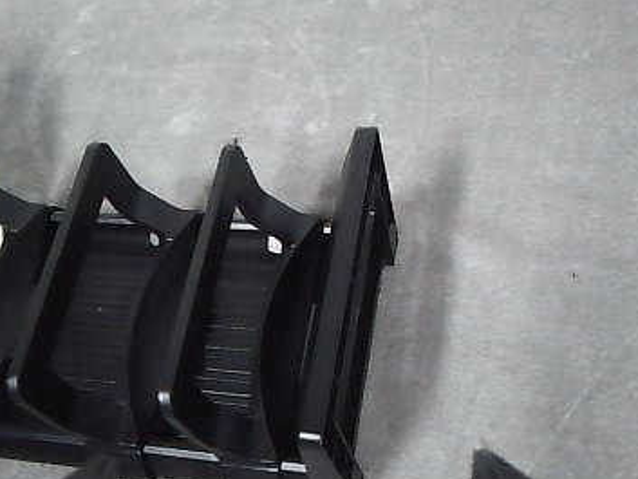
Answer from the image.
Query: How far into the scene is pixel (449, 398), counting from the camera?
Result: 31.8 cm
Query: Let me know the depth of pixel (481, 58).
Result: 40.4 cm
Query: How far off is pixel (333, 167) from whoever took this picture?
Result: 38.6 cm
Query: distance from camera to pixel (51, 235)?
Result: 36.5 cm
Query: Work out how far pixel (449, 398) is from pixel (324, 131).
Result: 14.8 cm
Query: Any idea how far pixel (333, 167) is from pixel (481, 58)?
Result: 9.1 cm
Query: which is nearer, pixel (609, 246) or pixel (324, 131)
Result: pixel (609, 246)
